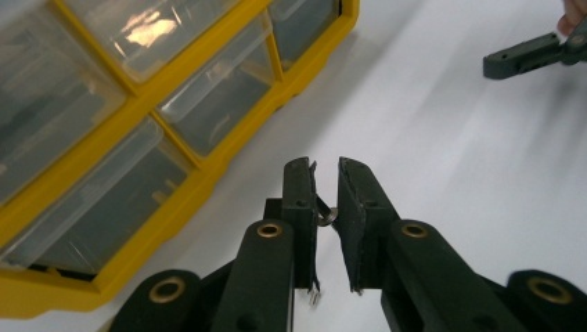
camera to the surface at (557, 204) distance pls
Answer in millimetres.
234 mm
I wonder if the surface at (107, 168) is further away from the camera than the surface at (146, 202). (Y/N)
N
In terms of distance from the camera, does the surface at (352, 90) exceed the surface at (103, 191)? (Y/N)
Y
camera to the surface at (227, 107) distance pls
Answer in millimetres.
268 mm
